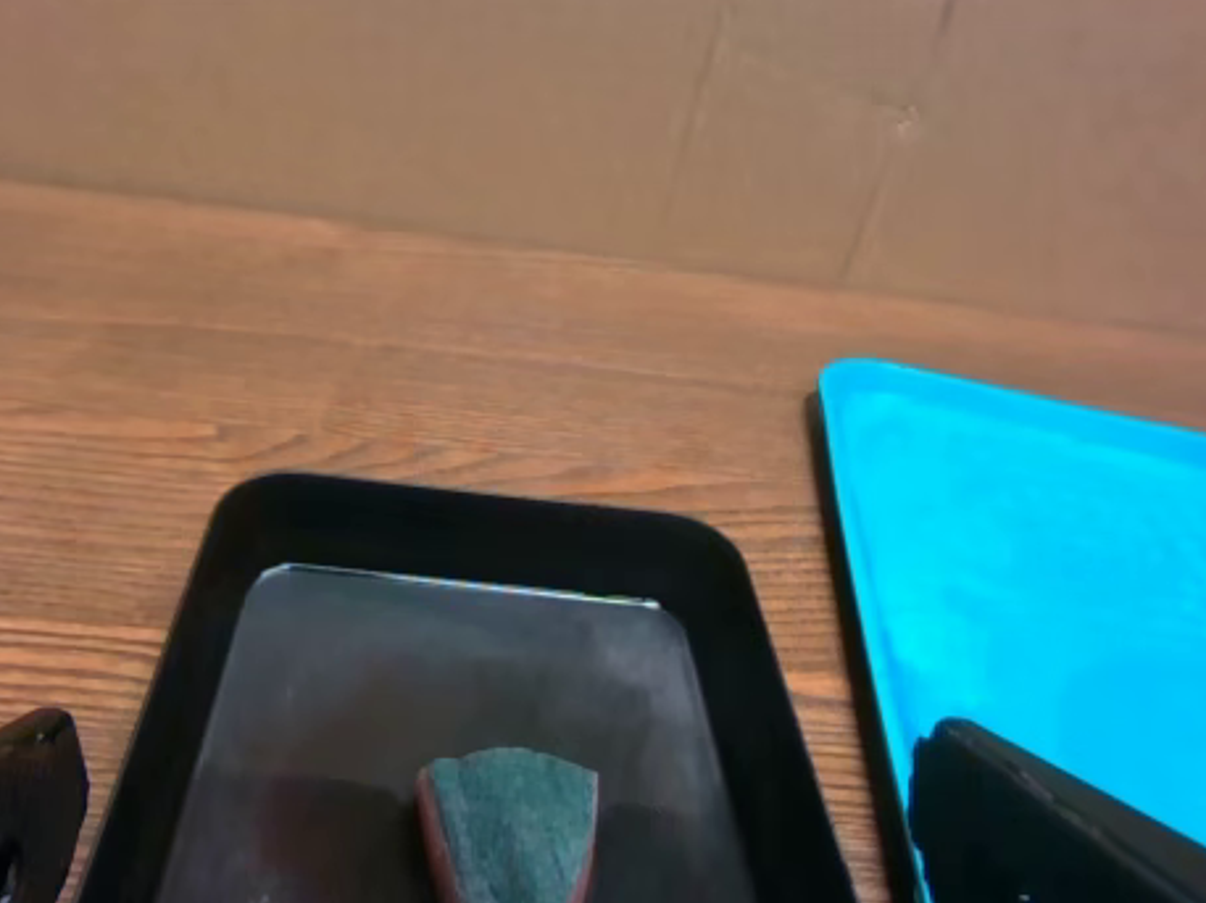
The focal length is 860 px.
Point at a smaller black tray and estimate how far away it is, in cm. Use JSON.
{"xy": [419, 625], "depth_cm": 30.9}
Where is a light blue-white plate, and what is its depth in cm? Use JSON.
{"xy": [1091, 548], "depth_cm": 40.8}
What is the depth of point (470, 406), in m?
0.432
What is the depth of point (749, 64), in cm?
54.4
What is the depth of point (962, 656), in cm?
33.9
